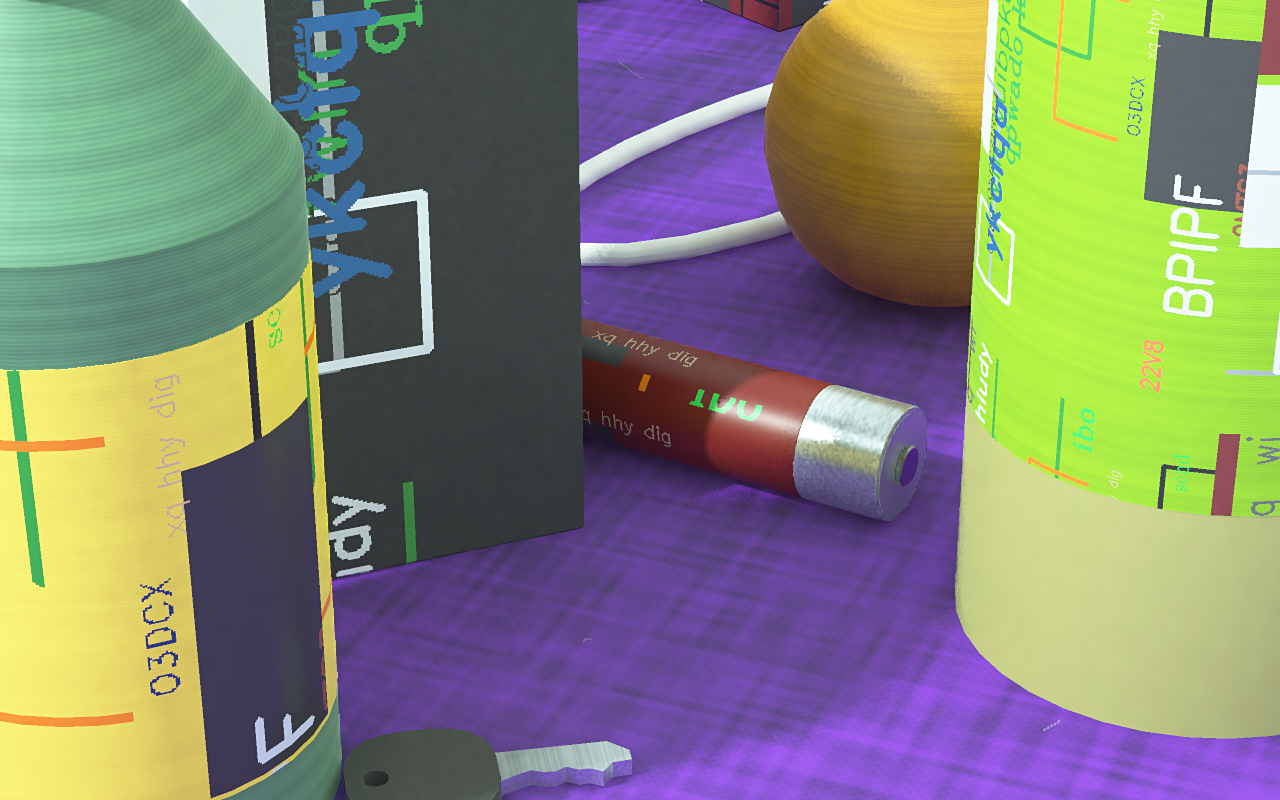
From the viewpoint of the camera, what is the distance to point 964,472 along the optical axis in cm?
45.5

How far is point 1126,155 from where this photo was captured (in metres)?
0.396

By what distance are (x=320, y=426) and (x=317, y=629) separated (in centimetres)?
3.0

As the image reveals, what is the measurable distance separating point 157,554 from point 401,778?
6.5cm

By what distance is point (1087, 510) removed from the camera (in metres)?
0.424

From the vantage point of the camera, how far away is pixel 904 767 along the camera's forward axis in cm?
42.8

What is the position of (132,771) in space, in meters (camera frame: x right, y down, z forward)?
(-0.070, 0.051, 0.387)

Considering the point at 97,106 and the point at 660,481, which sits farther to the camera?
the point at 660,481

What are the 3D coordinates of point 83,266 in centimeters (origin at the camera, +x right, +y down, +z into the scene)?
(-7.0, -1.7, 35.1)

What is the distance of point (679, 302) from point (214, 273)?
21.9cm

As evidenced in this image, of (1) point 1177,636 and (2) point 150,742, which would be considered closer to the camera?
(2) point 150,742

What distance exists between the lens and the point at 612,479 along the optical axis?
50.7 cm

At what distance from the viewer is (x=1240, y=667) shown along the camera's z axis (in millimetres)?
428

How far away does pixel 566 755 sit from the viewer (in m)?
0.425

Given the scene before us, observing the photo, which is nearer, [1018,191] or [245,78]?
[245,78]

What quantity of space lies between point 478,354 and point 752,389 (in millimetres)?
55

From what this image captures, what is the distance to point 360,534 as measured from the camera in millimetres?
474
